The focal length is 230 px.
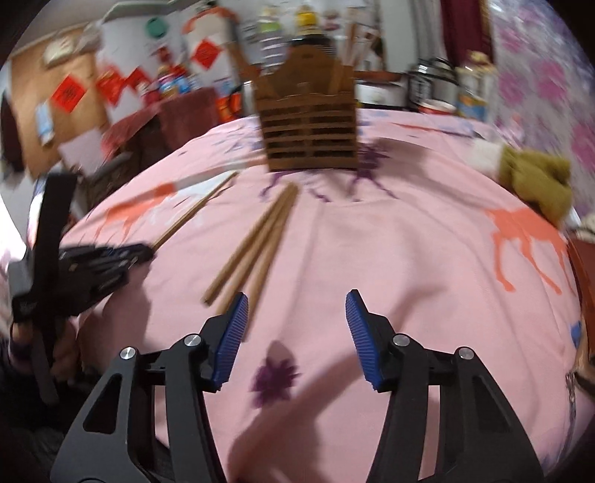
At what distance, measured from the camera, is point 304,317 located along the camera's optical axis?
0.15 meters

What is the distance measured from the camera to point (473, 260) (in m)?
0.15

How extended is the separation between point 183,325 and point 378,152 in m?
0.37

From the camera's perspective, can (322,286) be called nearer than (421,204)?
Yes

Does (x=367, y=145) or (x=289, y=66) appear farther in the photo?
(x=367, y=145)

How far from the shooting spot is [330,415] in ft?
0.31

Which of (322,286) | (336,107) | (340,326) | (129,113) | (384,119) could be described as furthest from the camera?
(129,113)

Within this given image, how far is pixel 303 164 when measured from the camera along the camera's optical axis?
1.059ft

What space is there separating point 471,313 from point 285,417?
139mm

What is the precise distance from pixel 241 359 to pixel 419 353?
105 millimetres

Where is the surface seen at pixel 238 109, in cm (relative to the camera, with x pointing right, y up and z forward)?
(-30.6, 66.4, 102.4)

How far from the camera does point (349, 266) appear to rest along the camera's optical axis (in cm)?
17.6

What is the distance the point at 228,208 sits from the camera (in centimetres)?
27.4

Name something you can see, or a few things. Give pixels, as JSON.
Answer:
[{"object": "olive plush cloth", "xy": [535, 178]}]

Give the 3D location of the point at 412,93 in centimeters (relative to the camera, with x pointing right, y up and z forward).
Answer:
(47.4, 59.9, 72.1)

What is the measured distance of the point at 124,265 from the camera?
157 millimetres

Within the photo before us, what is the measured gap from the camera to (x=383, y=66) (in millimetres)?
1680

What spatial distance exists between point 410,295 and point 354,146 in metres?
0.22
